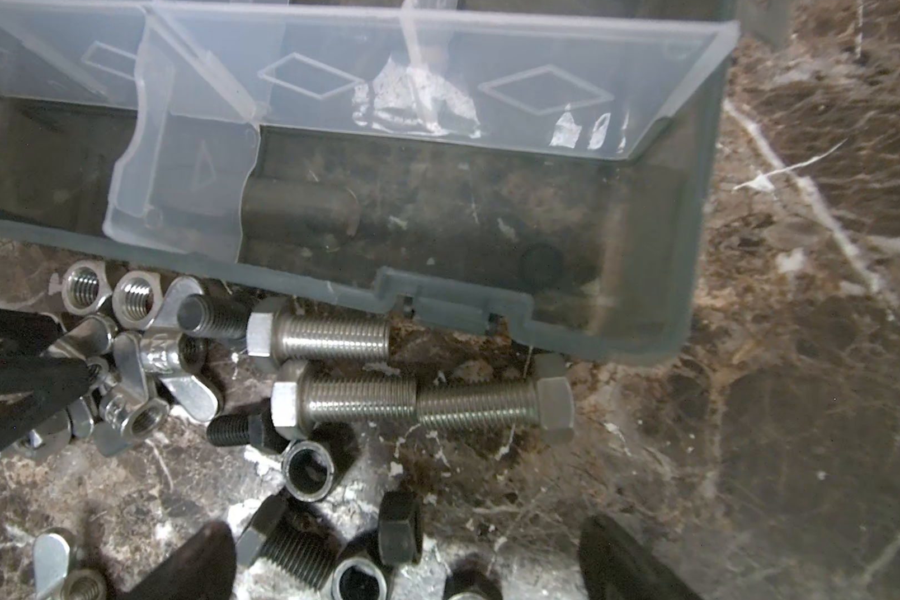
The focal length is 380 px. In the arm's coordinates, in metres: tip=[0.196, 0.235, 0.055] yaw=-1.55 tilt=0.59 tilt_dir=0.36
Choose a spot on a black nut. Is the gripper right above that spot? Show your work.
Black nut: pixel (400, 505)
Where the gripper would land: (433, 481)
Error right in the image ≈ -0.009 m
Error up in the image ≈ -0.004 m
Image right, in the arm's axes = (cos(yaw), sin(yaw)) = (cos(-1.55), sin(-1.55)) = (0.021, -1.000)
Image up, in the arm's axes = (-sin(yaw), cos(yaw)) = (1.000, 0.021)
Move = error right × image right + error up × image up = -0.009 × (0.021, -1.000) + (-0.004) × (1.000, 0.021) = (-0.004, 0.009) m
Goal = tip + move = (0.196, 0.235) + (-0.004, 0.009) = (0.192, 0.244) m
Distance to move = √((-0.004)² + 0.009²) = 0.010 m
Lined up (within 0.02 m)? 0.010 < 0.02, so yes
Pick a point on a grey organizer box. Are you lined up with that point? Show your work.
Grey organizer box: pixel (568, 107)
Where the gripper would land: (433, 481)
Error right in the image ≈ 0.046 m
Error up in the image ≈ 0.111 m
Image right, in the arm's axes = (cos(yaw), sin(yaw)) = (cos(-1.55), sin(-1.55)) = (0.021, -1.000)
Image up, in the arm's axes = (-sin(yaw), cos(yaw)) = (1.000, 0.021)
Move = error right × image right + error up × image up = 0.046 × (0.021, -1.000) + 0.111 × (1.000, 0.021) = (0.112, -0.044) m
Goal = tip + move = (0.196, 0.235) + (0.112, -0.044) = (0.308, 0.191) m
Distance to move = √(0.112² + (-0.044)²) = 0.120 m
Lined up (within 0.02 m)? 0.120 ≥ 0.02, so no
